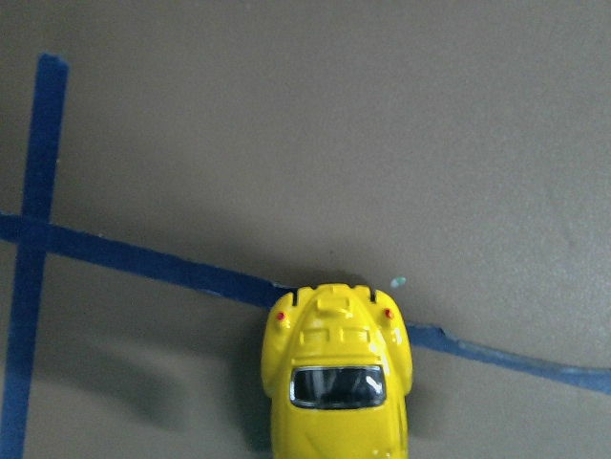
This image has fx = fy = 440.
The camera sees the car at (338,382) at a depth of 12.0 centimeters.
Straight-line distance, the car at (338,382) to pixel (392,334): 2.1 centimeters.
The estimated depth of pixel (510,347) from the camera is 15.6 centimeters.
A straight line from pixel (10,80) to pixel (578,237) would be 19.4 centimeters long.
